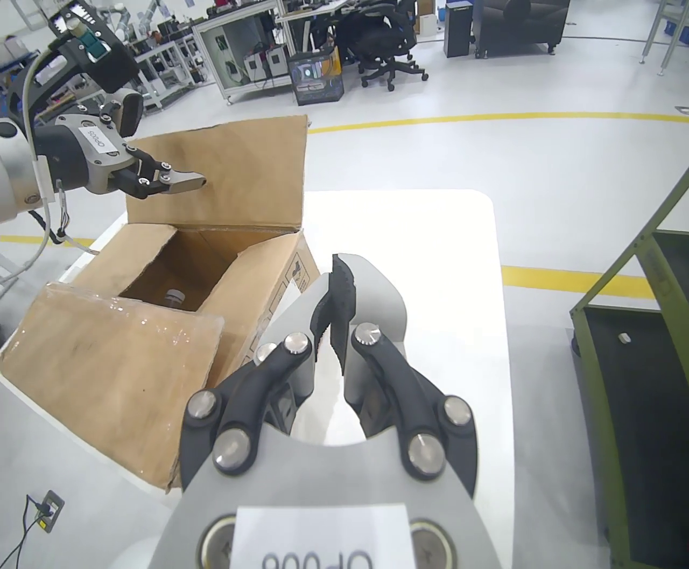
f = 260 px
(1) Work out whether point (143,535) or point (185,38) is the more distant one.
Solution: point (185,38)
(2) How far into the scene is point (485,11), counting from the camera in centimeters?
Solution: 227 cm
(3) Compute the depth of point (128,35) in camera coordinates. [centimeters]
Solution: 338 cm
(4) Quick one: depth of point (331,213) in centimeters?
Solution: 54 cm
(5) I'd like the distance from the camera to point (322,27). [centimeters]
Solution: 242 cm
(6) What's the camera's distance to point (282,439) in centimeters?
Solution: 6 cm
